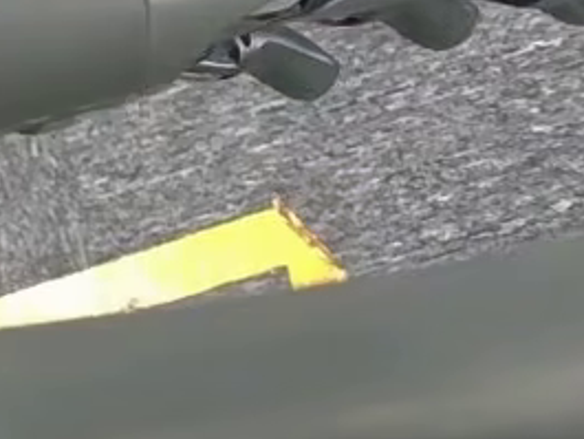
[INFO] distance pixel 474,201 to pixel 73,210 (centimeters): 17.5
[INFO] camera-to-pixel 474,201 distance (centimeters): 39.4
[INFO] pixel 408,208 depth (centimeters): 40.0
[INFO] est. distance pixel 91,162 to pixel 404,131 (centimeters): 13.8
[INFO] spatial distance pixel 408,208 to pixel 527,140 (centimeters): 5.7
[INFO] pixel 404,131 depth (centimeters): 40.4
